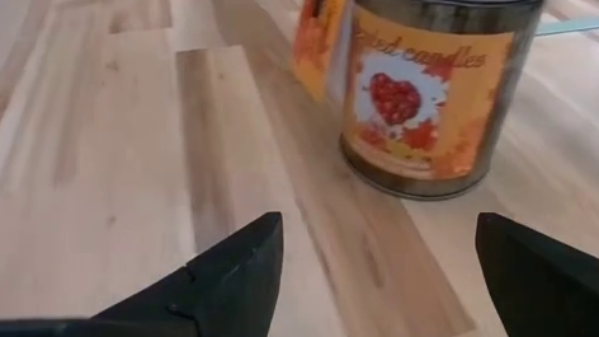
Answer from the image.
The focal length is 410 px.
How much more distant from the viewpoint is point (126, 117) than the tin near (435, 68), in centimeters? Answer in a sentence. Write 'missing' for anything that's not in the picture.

Point (126, 117) sits deeper in the scene than the tin near (435, 68), by 9.3 cm.

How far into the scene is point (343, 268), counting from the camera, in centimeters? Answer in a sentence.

Along the camera's viewing axis, point (343, 268) is 15.4 cm out.

